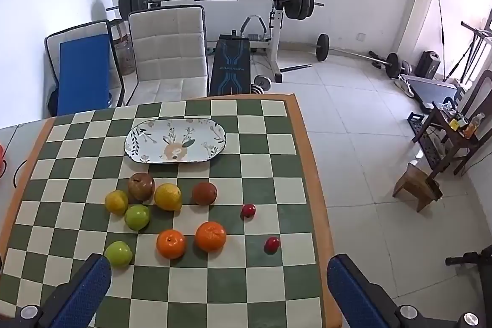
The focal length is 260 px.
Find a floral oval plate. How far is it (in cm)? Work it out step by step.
Location: (186, 139)
Edge pixels: (125, 142), (226, 139)
Size in the image = sqrt((226 - 125)**2 + (142 - 139)**2) = 101 px
Physical size ~ 28.1 cm
Depth = focal length * physical size / size in the image = 260 * 28.1 / 101 = 72.3 cm
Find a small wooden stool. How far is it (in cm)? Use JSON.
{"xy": [413, 181], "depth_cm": 128.1}
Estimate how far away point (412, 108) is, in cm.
197.9
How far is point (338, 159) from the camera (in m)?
1.61
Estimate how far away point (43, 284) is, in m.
0.49
